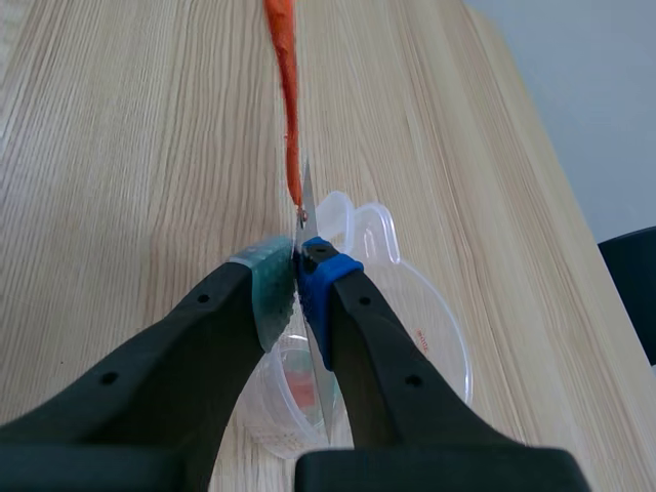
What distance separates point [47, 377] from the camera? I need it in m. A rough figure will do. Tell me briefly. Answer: 0.18 metres, roughly.
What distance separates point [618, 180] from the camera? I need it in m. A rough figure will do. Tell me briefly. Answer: 0.81 metres, roughly.
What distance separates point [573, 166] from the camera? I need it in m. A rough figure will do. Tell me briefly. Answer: 0.85 metres, roughly.
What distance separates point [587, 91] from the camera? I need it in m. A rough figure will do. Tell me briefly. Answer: 0.78 metres, roughly.
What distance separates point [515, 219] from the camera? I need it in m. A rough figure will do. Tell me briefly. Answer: 0.41 metres, roughly.
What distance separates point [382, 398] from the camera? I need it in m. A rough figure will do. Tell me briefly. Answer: 0.06 metres, roughly.
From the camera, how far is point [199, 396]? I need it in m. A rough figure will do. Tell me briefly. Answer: About 0.08 metres from the camera.
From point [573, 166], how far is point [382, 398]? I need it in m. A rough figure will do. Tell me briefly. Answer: Somewhere around 0.96 metres.
